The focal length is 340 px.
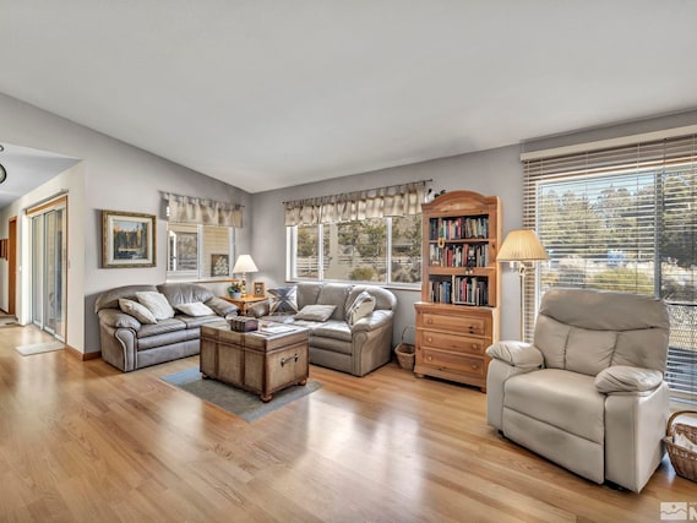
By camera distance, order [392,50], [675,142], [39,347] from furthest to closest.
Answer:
1. [39,347]
2. [675,142]
3. [392,50]

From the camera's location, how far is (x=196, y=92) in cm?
323

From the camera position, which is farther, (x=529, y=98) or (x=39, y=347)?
(x=39, y=347)

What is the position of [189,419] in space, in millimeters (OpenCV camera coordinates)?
(-1278, 1268, 2716)

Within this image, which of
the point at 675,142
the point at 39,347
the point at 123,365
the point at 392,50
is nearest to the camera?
the point at 392,50

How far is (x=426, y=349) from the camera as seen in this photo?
3706 millimetres

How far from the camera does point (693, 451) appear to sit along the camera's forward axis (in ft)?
6.86

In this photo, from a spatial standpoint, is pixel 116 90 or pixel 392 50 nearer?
pixel 392 50

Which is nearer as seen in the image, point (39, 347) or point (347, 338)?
point (347, 338)

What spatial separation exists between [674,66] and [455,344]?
272cm

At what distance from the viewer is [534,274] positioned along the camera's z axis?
3569 millimetres

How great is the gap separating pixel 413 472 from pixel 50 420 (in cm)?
282

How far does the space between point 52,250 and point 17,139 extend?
2291 millimetres

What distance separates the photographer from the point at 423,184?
4250mm

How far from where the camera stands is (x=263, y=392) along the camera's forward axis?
3015 mm

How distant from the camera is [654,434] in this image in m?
2.09

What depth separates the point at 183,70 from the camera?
9.57 feet

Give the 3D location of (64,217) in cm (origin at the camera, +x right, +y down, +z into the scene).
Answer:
(-407, -63, 482)

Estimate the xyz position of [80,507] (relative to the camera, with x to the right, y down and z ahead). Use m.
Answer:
(-1.40, 1.29, 1.76)

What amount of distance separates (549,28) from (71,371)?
5400mm

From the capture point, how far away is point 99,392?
3.23m

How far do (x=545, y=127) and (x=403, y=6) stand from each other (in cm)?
201

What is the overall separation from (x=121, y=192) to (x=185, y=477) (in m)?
4.03
